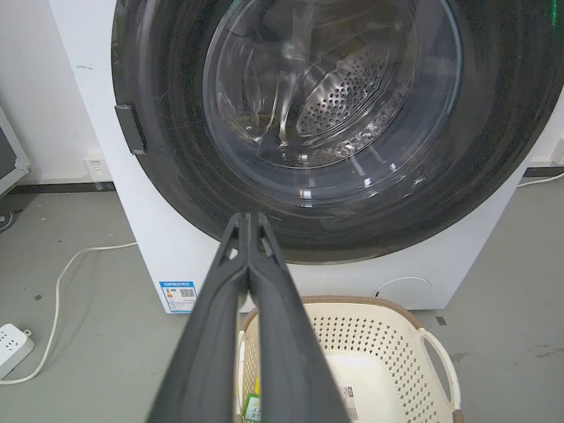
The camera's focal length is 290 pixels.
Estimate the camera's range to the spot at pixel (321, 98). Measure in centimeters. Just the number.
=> 39.9
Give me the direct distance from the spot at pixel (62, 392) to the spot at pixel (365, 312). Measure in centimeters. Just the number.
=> 60.5
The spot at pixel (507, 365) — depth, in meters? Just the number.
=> 0.582
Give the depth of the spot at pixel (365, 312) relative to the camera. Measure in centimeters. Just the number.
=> 53.0
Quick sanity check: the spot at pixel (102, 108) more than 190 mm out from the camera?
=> yes
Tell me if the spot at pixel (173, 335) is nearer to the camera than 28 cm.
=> no
